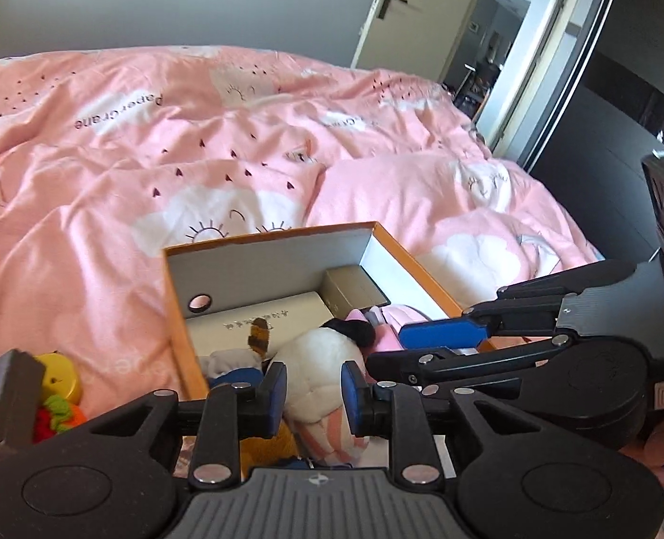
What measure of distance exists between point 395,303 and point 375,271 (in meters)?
0.040

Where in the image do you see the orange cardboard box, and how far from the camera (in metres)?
[175,301], 0.208 metres

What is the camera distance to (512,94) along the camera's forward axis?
2.305 meters

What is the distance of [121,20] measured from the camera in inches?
44.81

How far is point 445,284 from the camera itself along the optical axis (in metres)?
0.372

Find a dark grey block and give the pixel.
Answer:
(6, 403)

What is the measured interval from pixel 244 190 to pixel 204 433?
0.417 m

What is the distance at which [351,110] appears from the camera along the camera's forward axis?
854 mm

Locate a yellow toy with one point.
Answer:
(60, 377)

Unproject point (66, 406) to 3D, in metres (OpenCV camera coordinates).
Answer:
(-0.185, 0.094, 0.182)

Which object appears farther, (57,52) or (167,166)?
(57,52)

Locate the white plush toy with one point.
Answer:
(317, 353)

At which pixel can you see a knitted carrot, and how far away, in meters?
[60, 415], 0.176 meters

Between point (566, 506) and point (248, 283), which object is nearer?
point (566, 506)

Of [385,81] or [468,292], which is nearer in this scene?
[468,292]

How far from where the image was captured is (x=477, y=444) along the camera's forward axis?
0.222 ft

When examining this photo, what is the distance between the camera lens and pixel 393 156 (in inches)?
20.97

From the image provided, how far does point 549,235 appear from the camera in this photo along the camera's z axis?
503 millimetres

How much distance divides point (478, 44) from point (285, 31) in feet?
11.707

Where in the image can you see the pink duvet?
(126, 158)

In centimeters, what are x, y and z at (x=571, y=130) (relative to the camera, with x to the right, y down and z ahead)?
(122.4, -72.4, 141.1)

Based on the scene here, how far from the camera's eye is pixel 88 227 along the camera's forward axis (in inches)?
12.24

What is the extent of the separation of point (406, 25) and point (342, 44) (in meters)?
0.387
